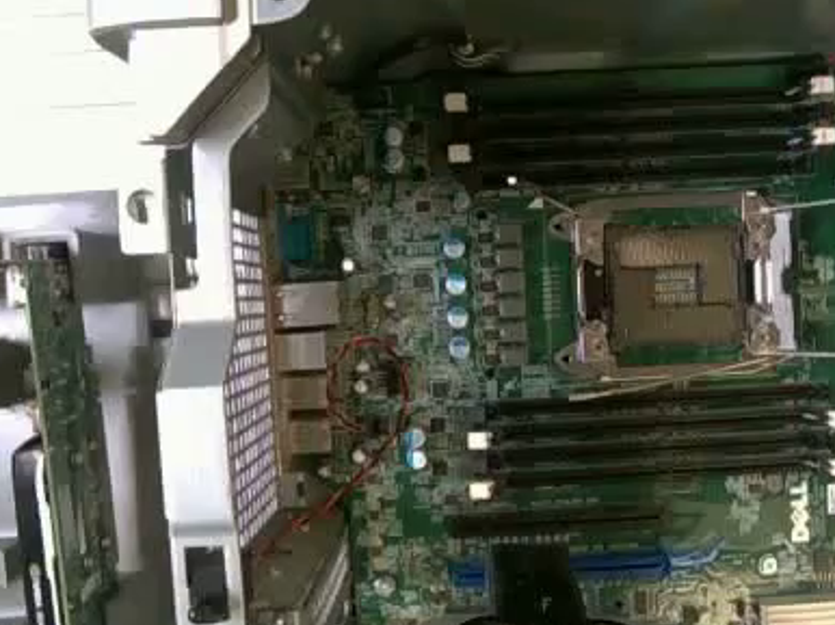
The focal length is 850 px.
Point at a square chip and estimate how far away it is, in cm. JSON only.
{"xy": [673, 275], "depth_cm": 35.7}
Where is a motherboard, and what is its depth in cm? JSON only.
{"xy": [602, 312], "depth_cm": 35.6}
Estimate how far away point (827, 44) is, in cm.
33.5
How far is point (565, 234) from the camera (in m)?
0.357
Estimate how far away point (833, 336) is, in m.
0.362
